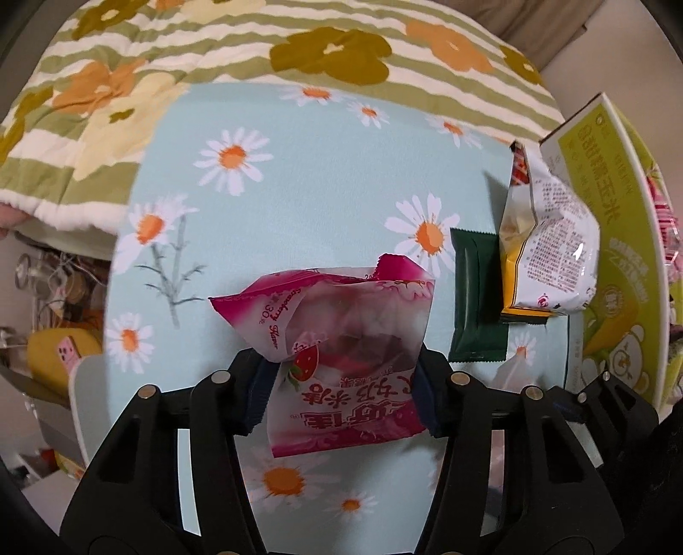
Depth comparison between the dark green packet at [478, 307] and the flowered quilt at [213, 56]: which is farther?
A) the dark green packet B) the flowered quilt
B)
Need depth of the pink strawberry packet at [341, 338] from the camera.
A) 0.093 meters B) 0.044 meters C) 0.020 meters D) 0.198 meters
A)
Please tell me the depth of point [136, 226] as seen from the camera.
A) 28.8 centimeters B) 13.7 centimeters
B)
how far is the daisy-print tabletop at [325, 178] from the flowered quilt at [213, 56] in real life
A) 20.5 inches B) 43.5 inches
A)
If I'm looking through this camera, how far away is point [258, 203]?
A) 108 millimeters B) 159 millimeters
B)
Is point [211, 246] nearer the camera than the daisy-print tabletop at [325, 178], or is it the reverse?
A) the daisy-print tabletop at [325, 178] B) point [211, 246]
B)
